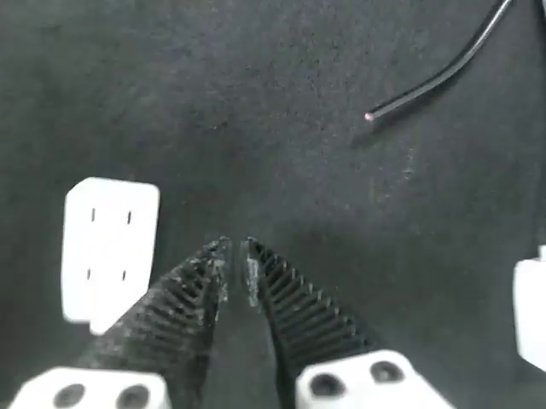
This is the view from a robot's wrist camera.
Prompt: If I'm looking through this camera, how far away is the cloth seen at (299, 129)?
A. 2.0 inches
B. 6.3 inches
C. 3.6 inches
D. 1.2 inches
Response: B.

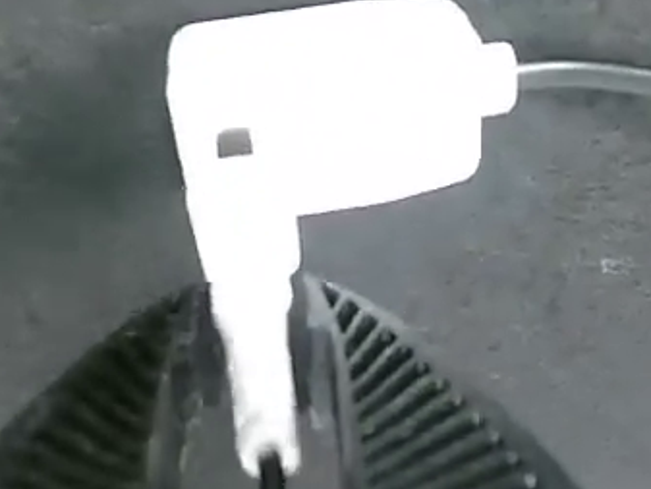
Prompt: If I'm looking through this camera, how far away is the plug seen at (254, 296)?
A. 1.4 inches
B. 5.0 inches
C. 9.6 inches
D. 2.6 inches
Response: B.

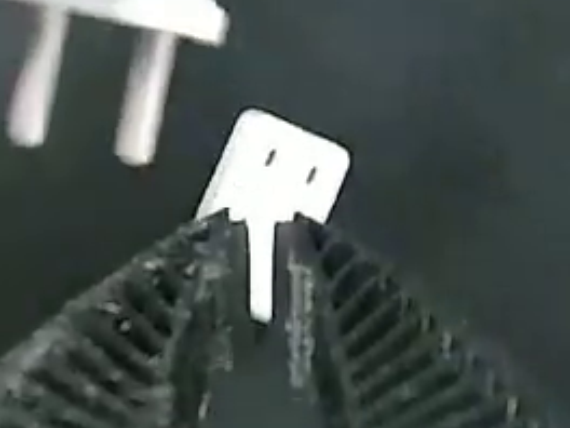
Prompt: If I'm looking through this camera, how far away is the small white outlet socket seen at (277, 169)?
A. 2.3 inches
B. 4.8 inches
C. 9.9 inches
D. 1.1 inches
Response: C.

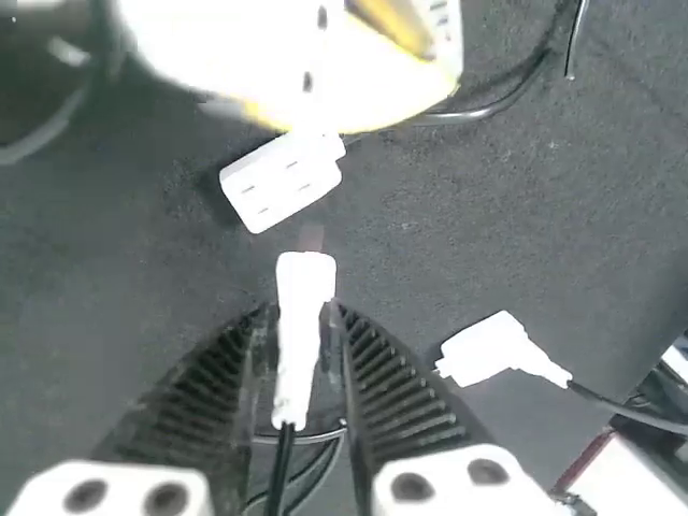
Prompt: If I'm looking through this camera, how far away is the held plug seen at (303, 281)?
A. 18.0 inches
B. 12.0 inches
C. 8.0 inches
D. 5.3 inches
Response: D.

